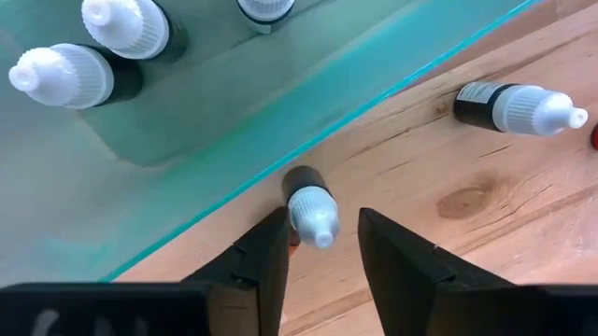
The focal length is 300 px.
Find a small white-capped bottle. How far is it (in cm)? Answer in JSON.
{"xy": [518, 108], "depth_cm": 10.2}
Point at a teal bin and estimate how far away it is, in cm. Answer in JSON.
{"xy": [119, 171], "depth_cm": 12.5}
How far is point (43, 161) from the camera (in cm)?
12.0
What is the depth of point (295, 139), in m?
0.130
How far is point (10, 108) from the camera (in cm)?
11.3
